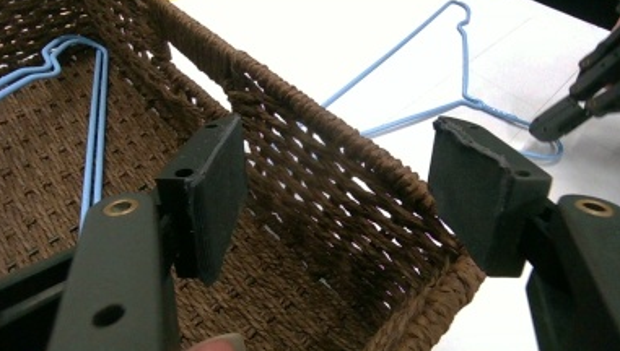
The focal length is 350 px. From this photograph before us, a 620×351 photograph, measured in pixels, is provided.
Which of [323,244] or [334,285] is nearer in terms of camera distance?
[323,244]

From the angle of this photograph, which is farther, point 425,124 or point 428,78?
point 428,78

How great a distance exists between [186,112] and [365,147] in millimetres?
159

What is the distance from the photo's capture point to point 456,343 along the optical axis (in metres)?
0.209

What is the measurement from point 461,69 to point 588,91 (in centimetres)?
12.9

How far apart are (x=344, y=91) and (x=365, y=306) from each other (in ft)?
0.696

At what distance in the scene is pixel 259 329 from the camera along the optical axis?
0.202 metres

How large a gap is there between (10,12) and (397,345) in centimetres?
37.9

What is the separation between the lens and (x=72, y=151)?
0.268 metres

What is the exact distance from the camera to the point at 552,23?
18.98 inches

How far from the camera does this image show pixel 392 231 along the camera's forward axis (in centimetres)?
15.2

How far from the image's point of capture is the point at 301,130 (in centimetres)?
16.9

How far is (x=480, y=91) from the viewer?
0.368m

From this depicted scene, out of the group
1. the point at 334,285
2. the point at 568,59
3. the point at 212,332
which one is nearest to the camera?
the point at 212,332

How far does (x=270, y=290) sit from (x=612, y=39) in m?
0.326

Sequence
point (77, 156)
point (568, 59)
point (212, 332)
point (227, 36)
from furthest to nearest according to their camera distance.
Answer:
point (568, 59) → point (227, 36) → point (77, 156) → point (212, 332)

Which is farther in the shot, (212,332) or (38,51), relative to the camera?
(38,51)

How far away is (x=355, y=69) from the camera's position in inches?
14.66

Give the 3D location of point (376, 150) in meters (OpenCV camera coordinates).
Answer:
(0.027, -0.010, 0.141)

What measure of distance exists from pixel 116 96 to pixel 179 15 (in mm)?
142

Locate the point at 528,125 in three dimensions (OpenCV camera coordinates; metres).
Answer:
(0.213, -0.049, 0.341)

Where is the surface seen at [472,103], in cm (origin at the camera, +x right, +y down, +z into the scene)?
(16.5, -7.3, 35.4)

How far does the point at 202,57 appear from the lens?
202mm
